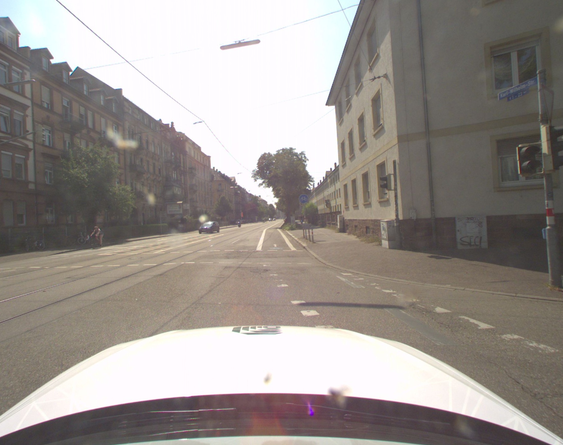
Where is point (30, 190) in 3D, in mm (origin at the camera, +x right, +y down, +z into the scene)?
(-21549, -2651, 23187)

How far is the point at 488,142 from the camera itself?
10306 mm

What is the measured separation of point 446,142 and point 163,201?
48.1 metres

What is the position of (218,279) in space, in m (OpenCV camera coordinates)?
(-1.70, 1.48, 7.70)

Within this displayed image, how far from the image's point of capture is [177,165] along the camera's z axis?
191 feet

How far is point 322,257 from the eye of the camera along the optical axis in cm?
1157

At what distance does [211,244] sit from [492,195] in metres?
14.6

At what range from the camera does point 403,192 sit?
11.3 meters

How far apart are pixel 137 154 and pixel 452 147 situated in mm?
41722

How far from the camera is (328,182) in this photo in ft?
235

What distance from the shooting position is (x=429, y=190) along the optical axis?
11.0 meters

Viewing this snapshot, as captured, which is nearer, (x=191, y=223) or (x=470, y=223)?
(x=470, y=223)

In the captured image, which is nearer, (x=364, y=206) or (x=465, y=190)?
(x=465, y=190)

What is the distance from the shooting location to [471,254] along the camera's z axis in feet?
30.8

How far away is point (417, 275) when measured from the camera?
25.6 feet

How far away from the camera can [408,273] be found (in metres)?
8.17

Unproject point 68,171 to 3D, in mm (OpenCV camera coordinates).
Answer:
(-19375, -4586, 24891)

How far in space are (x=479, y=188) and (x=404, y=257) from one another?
137 inches

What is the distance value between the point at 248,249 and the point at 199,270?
6148mm

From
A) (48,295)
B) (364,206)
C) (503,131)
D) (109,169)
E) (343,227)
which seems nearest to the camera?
(48,295)

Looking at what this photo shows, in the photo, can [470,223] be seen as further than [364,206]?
No

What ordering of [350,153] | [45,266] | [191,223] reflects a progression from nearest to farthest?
[45,266] → [350,153] → [191,223]

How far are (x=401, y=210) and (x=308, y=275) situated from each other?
17.1 feet
